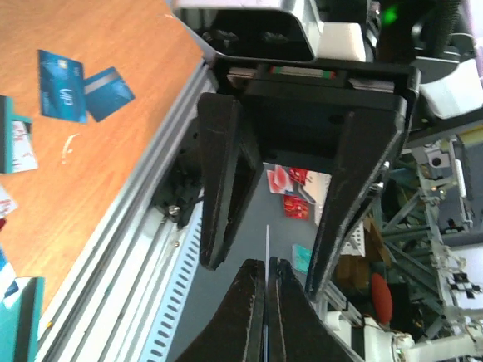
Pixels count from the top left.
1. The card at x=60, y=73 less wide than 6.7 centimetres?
yes
